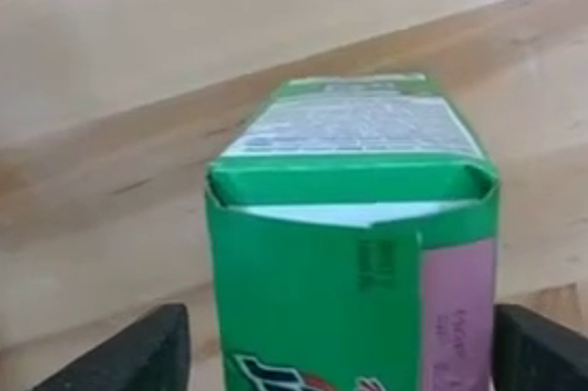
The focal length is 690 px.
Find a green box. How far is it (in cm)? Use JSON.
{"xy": [354, 178], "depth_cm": 9.2}
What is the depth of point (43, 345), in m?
0.250
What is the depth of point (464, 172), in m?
0.090
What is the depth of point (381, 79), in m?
0.190
